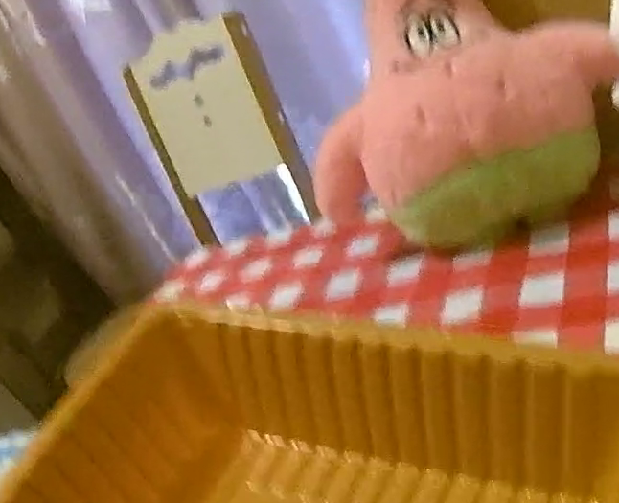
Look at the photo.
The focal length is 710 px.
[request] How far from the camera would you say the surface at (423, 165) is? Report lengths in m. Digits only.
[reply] 0.445
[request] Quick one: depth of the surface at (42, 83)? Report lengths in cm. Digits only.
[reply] 184.5
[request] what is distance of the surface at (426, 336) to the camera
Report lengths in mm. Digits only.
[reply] 291
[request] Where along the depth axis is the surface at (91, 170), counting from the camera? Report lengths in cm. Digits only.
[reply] 196.7
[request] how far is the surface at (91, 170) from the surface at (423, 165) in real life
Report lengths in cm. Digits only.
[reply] 168.0
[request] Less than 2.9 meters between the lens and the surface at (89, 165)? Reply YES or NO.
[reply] YES
